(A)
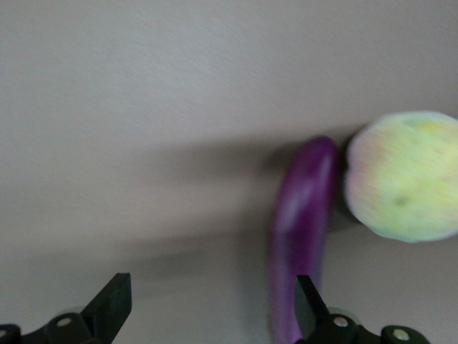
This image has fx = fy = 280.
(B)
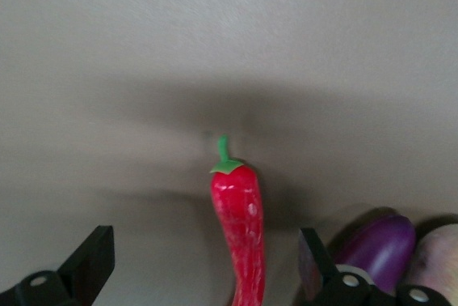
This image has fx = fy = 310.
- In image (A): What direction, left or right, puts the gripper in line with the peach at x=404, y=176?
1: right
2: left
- 1
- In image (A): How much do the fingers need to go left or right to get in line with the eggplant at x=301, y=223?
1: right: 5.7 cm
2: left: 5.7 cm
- 1
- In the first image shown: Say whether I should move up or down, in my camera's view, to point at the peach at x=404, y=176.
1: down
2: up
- 2
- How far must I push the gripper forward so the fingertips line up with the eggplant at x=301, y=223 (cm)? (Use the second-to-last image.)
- 2.2 cm.
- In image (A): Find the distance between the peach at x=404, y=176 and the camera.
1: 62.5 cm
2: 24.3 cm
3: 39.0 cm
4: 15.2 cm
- 4
